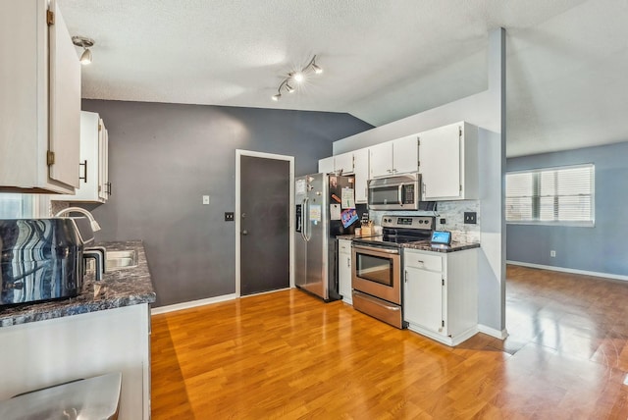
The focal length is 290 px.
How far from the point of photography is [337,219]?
385 cm

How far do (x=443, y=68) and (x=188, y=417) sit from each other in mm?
3859

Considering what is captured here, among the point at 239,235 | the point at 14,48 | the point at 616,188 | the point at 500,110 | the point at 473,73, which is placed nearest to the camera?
the point at 14,48

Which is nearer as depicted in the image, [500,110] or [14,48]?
[14,48]

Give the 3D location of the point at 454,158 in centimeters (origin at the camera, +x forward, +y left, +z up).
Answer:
(274, -135, 49)

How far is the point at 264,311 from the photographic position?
11.1ft

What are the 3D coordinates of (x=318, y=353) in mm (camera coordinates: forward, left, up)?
(2412, -37, -1214)

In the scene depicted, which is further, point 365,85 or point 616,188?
point 616,188

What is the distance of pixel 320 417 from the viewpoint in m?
1.69

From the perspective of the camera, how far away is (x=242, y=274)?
3.94 meters

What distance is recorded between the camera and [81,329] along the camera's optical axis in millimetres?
1057

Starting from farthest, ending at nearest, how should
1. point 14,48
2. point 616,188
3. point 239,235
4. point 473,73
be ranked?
point 616,188, point 239,235, point 473,73, point 14,48

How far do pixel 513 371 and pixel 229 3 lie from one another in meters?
3.33

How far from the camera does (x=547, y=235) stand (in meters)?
5.48

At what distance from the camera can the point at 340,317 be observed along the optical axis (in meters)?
3.19

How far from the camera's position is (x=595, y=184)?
4.88 metres

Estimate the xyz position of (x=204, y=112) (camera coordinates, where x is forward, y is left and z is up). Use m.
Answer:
(3.70, 1.42, 1.27)

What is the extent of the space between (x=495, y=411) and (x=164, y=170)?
378 cm

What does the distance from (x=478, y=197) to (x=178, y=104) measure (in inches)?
141

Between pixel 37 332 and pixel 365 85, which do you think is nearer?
pixel 37 332

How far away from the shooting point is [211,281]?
12.1ft

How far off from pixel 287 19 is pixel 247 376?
2.68m

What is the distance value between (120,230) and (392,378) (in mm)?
3139
